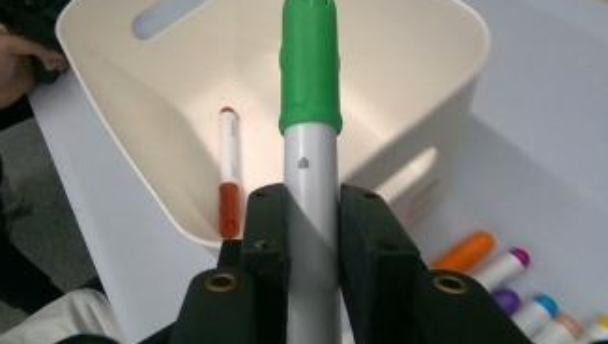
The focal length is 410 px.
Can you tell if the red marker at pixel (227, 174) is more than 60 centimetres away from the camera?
no
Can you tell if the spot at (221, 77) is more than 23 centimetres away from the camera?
yes
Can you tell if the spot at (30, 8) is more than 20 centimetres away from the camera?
yes
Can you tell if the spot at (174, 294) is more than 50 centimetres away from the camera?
no
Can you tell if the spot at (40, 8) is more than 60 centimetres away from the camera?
no
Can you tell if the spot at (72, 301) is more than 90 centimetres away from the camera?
no
